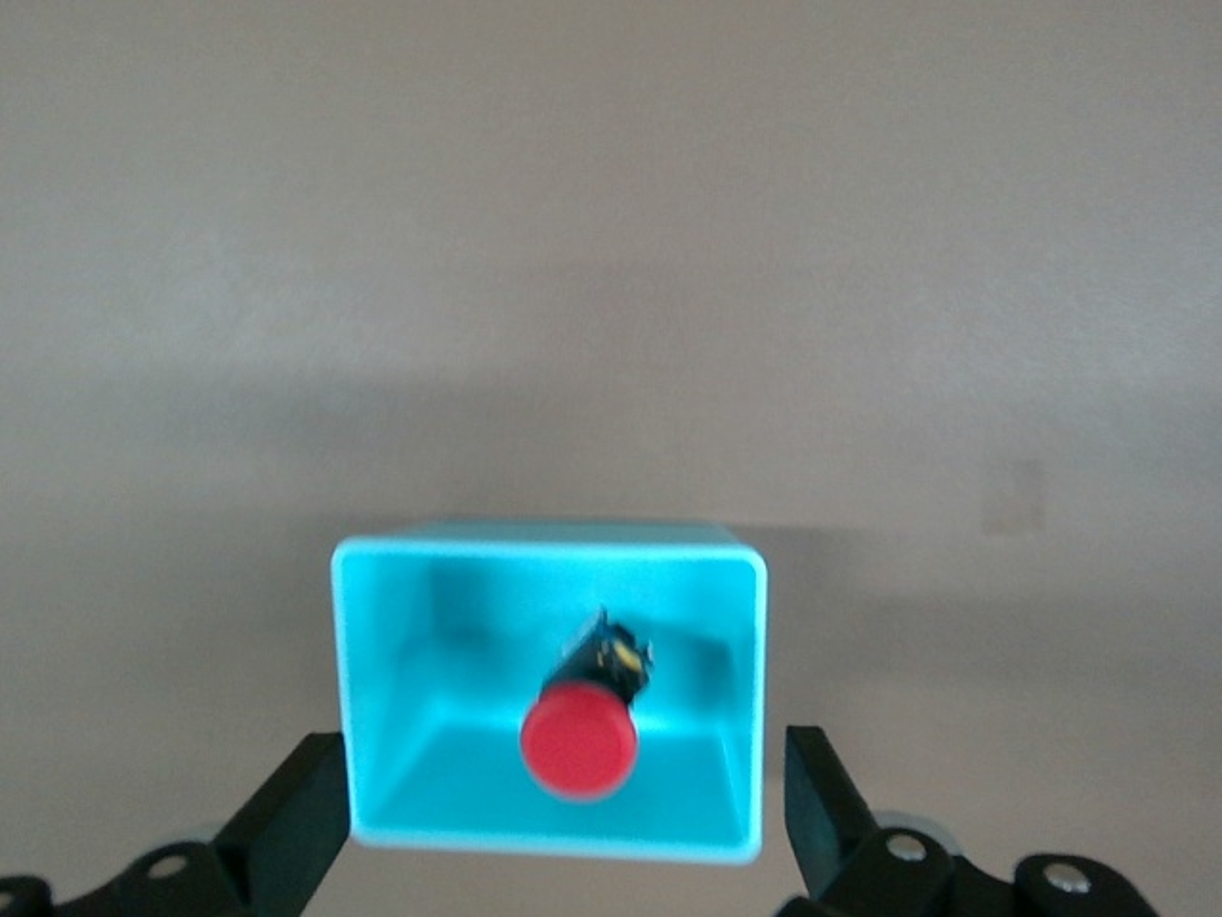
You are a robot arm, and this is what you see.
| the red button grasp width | 3.7 centimetres |
